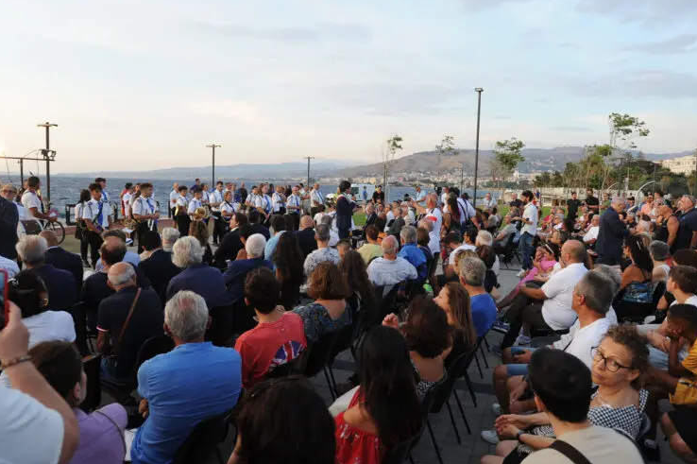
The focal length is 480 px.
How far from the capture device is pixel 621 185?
1488 inches

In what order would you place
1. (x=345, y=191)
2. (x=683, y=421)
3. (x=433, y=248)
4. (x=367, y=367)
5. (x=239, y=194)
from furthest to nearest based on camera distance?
(x=239, y=194) > (x=345, y=191) > (x=433, y=248) > (x=683, y=421) > (x=367, y=367)

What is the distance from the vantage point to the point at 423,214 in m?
11.6

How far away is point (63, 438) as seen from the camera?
1.29 meters

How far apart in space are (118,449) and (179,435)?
553 mm

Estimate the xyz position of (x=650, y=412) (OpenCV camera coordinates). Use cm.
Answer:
(224, 134, 357)

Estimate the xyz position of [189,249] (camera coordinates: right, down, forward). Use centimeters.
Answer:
(-145, 15, 445)

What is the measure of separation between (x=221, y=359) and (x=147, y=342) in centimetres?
100

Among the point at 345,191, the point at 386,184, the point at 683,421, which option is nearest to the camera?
the point at 683,421

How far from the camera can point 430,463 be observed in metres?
3.40

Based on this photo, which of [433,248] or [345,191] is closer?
[433,248]

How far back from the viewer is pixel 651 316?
507 centimetres

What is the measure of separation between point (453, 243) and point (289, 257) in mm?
3364

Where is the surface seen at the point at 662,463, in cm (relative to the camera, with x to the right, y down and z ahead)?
(222, 164, 341)

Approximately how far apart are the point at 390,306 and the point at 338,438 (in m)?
3.18

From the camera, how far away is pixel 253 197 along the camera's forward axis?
15.2 metres

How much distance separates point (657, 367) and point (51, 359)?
3.87m

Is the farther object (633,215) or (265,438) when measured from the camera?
(633,215)

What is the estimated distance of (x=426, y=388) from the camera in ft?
9.35

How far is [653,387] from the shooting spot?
3502 mm

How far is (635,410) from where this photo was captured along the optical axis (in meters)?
2.48

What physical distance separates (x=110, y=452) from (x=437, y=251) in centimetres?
645

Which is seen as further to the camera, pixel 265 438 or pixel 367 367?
pixel 367 367
